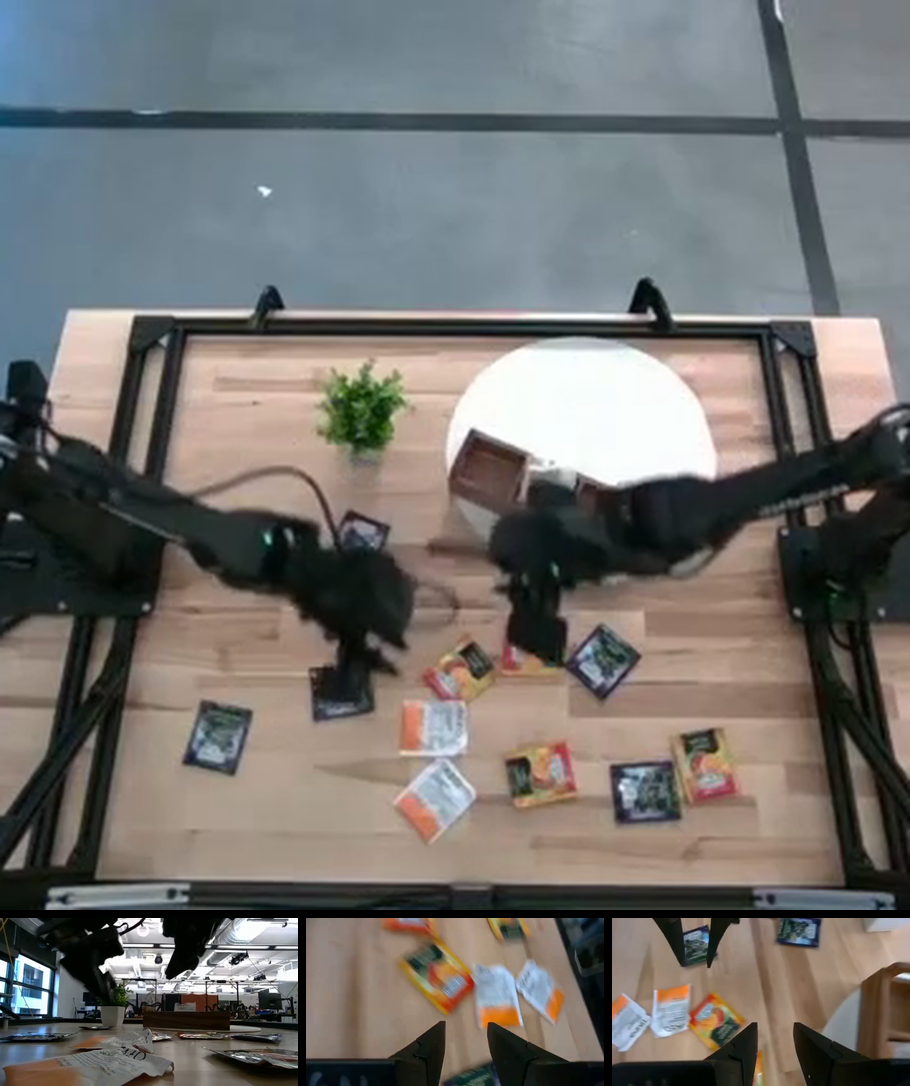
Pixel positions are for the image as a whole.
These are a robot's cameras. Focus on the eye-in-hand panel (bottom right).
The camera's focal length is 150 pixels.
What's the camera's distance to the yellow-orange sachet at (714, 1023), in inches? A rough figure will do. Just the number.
9
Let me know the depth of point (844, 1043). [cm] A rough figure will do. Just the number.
22
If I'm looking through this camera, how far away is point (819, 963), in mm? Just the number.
258
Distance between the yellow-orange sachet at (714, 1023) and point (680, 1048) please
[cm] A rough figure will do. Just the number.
6
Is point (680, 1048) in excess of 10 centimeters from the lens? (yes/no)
yes
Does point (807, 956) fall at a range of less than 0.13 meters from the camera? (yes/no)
no
